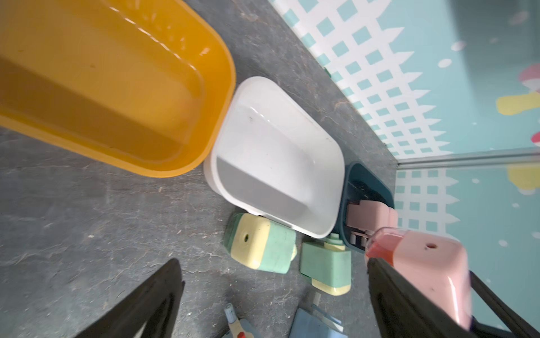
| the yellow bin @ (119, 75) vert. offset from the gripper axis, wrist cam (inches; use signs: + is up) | 3.0 |
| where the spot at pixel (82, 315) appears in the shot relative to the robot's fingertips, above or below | below |
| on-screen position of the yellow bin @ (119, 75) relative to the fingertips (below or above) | above |
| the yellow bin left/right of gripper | left |
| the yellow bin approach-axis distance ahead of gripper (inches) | 6.3 |
